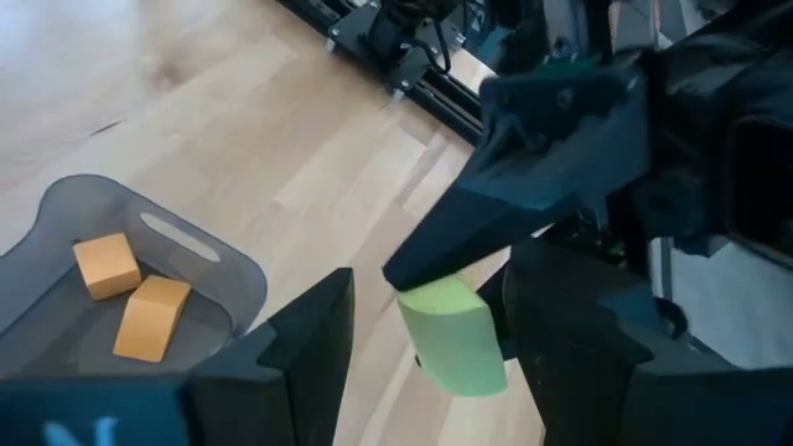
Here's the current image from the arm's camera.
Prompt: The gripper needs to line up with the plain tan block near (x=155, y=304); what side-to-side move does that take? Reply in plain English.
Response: The arm's lateral step to align the jaws with the plain tan block near (x=155, y=304) is 6.8 inches left.

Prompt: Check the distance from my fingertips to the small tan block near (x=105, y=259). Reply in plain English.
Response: The distance separating the small tan block near (x=105, y=259) from the fingertips is 10.1 inches.

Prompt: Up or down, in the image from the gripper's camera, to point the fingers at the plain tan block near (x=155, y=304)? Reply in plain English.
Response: To aim directly at the plain tan block near (x=155, y=304), the end effector must shift, in its own camera frame, down.

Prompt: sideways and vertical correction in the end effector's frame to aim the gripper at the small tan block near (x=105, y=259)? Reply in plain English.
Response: In gripper coordinates, pointing the fingers straight at the small tan block near (x=105, y=259) calls for a shift of 8.0 inches left and 2.4 inches down.

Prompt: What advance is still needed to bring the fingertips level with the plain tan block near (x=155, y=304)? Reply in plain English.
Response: To be level with the plain tan block near (x=155, y=304), the gripper must still advance 5.4 inches.

